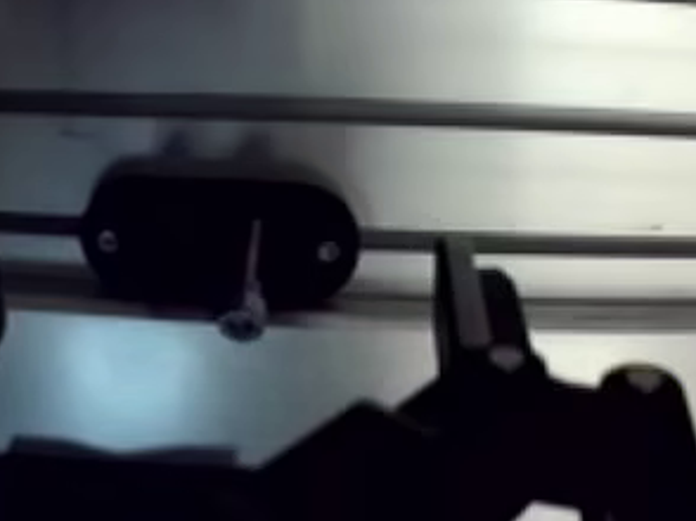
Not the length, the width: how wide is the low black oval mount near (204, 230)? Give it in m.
0.056 meters.
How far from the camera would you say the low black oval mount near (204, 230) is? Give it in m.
0.324 meters.
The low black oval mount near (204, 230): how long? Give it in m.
0.104 meters.
